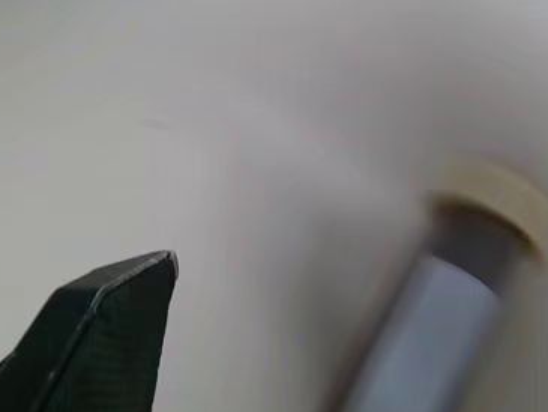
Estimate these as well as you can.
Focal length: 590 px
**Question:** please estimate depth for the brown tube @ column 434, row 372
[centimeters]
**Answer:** About 12.6 cm.

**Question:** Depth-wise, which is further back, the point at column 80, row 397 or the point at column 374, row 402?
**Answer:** The point at column 374, row 402.

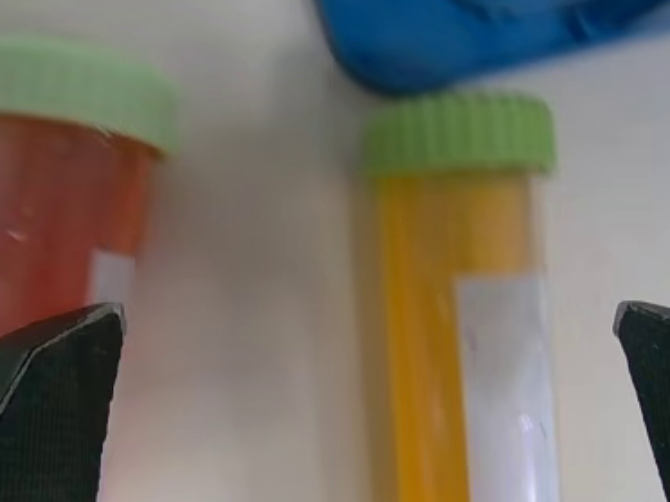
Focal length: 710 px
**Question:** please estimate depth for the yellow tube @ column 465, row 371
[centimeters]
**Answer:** About 11.5 cm.

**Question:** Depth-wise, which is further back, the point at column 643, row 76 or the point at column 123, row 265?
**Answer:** The point at column 643, row 76.

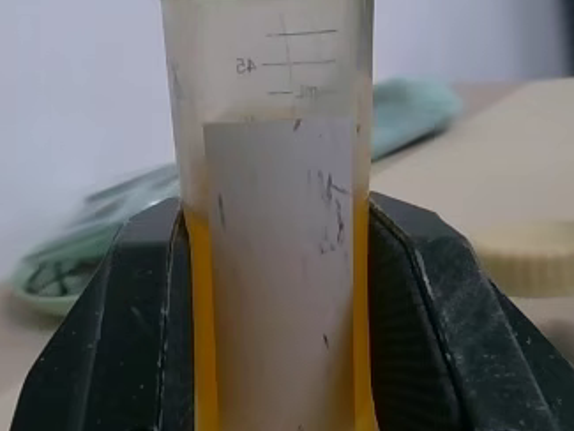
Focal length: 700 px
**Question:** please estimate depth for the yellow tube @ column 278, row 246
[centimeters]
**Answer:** About 8.4 cm.

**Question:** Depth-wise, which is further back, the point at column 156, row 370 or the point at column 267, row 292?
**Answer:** The point at column 267, row 292.

